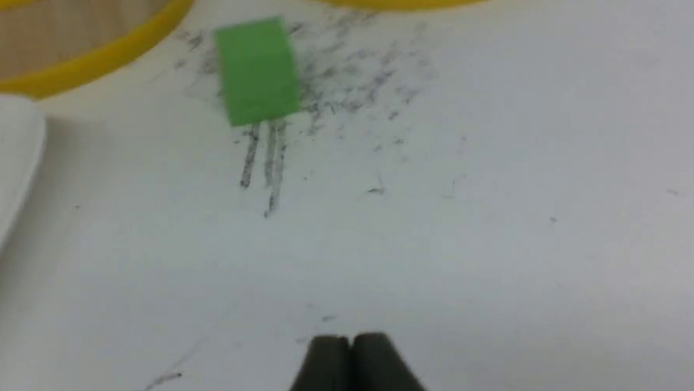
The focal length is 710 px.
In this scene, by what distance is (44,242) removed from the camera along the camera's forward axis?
0.959 ft

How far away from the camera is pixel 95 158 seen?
0.330m

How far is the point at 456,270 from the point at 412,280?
0.058ft

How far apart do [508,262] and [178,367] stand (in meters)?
0.129

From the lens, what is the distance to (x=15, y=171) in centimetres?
30.3

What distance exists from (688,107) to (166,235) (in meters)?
0.245

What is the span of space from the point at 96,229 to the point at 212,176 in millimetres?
55

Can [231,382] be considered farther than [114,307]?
No

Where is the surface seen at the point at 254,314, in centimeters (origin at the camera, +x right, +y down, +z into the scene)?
(-3.4, 4.4, 26.1)

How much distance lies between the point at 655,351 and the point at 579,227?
59mm

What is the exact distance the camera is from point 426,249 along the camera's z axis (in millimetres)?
281

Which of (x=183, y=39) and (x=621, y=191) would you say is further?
(x=183, y=39)

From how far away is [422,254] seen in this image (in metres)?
0.279

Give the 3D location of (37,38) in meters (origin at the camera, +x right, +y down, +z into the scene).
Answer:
(-0.153, -0.077, 0.346)

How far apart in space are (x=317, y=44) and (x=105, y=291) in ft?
0.615

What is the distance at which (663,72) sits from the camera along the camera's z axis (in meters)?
0.358

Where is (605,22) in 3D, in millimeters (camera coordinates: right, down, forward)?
(140, -94, 394)

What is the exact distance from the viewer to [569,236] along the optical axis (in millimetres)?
283

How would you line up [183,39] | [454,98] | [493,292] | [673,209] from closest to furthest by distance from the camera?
[493,292], [673,209], [454,98], [183,39]

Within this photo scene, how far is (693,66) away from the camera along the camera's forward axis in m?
0.360

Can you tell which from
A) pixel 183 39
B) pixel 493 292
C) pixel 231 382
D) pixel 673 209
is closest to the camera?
pixel 231 382

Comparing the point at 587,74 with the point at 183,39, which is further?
the point at 183,39

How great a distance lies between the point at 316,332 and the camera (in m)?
0.254
